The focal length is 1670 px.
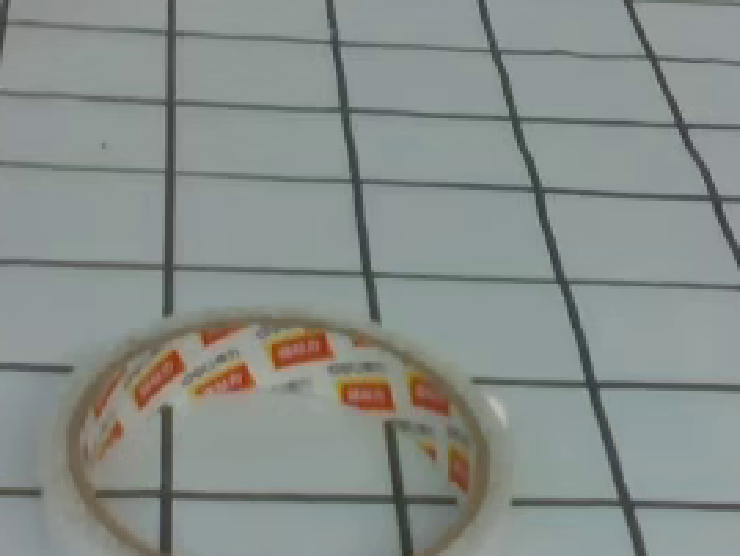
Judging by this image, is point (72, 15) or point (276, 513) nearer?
point (276, 513)

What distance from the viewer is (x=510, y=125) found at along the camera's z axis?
1.404 ft

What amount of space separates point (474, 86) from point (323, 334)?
0.134 metres

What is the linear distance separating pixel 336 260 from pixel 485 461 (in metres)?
0.083

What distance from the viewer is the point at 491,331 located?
357mm

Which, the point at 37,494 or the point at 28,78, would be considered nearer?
the point at 37,494

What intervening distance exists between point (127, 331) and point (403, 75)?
0.432 feet

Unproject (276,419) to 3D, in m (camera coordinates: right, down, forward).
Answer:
(-0.018, 0.027, 0.323)

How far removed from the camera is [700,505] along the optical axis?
32.1 cm

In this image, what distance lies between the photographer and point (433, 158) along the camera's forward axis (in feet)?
1.348

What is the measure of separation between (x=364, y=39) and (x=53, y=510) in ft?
0.685

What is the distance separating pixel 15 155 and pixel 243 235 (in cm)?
5.7

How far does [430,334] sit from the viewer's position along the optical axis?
0.354m

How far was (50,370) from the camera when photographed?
32.7 cm

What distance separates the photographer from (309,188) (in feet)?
1.286

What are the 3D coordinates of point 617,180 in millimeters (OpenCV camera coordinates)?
(60, -23, 414)

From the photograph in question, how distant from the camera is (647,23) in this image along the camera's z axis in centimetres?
48.3

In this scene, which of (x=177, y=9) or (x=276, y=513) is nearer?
(x=276, y=513)

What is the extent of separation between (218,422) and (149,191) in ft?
0.263

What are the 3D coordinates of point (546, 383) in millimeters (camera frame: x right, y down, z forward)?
(36, 22, 346)

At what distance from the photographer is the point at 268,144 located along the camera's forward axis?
40.5 centimetres
